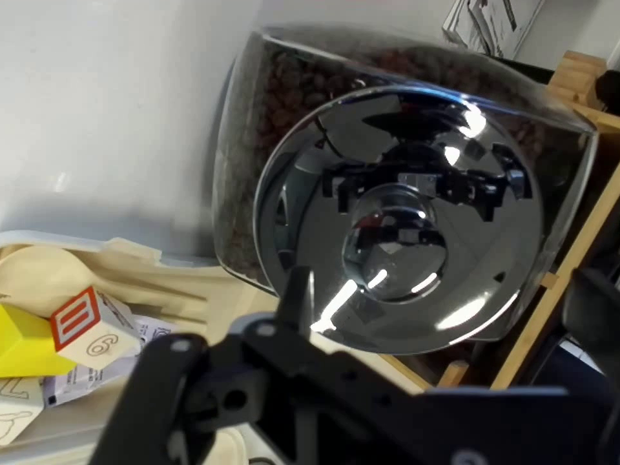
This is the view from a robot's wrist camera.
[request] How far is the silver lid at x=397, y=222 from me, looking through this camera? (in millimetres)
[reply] 200 millimetres.
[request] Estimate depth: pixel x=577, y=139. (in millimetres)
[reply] 224 millimetres.
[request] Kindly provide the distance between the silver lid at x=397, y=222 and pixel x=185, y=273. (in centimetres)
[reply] 17.5 centimetres.
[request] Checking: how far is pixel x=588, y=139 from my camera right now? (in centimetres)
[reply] 22.5 centimetres.
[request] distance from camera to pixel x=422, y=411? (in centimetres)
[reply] 7.8 centimetres.
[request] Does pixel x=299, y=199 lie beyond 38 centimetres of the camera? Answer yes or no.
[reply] No.
